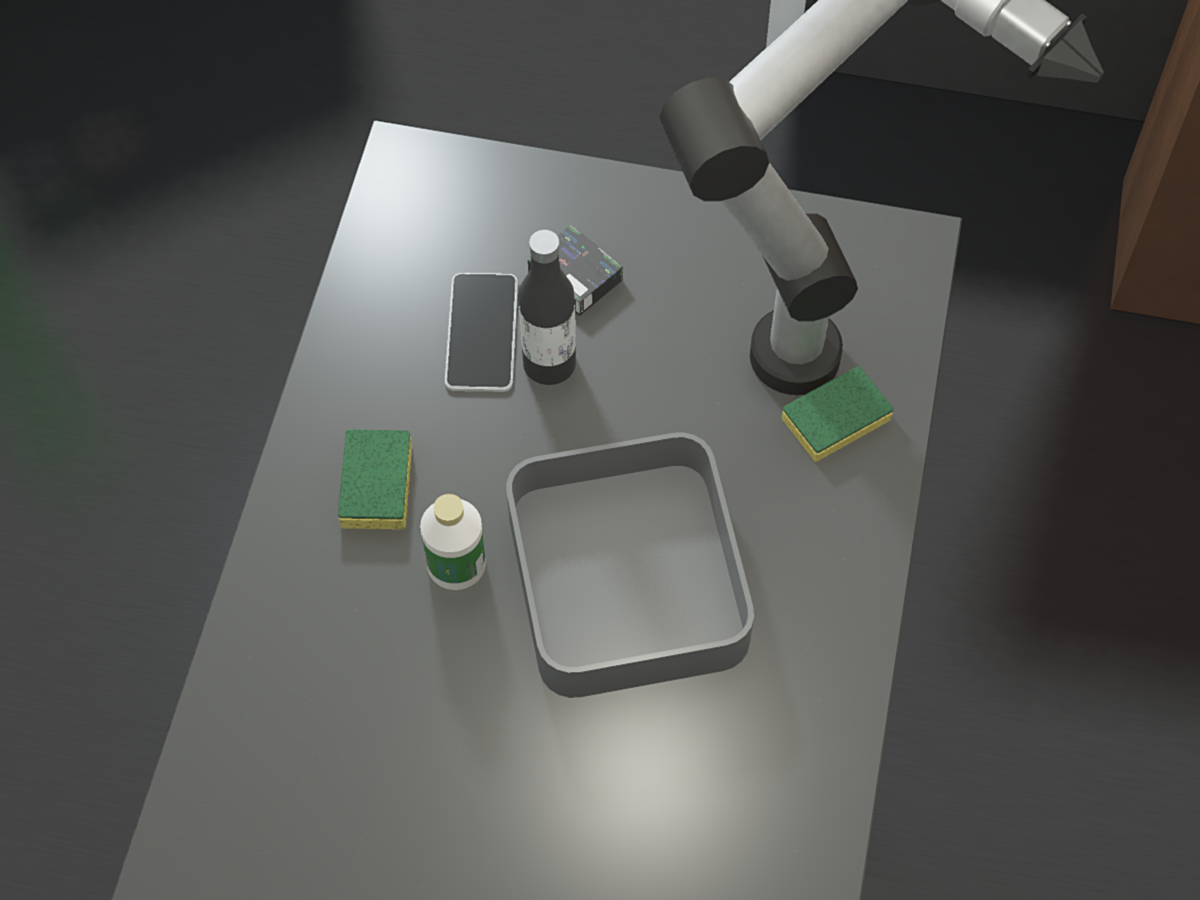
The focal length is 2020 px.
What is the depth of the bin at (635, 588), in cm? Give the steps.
Physical size ≈ 26.4 cm
Edges: (608, 444), (654, 683)
Size in the image = √((654 - 608)² + (683 - 444)²) = 243 px
Depth = focal length × physical size / size in the image = 2020 × 26.4 / 243 = 219.5 cm
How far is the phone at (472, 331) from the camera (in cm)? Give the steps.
Physical size ≈ 7.5 cm
Edges: (448, 330), (514, 334)
Size in the image = √((514 - 448)² + (334 - 330)²) = 66 px
Depth = focal length × physical size / size in the image = 2020 × 7.5 / 66 = 229.5 cm
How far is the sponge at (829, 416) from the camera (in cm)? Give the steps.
Physical size ≈ 10.9 cm
Edges: (795, 436), (878, 390)
Size in the image = √((878 - 795)² + (436 - 390)²) = 95 px
Depth = focal length × physical size / size in the image = 2020 × 10.9 / 95 = 231.8 cm
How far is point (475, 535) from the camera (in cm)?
206.2
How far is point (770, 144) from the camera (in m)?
3.453
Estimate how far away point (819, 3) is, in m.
1.964
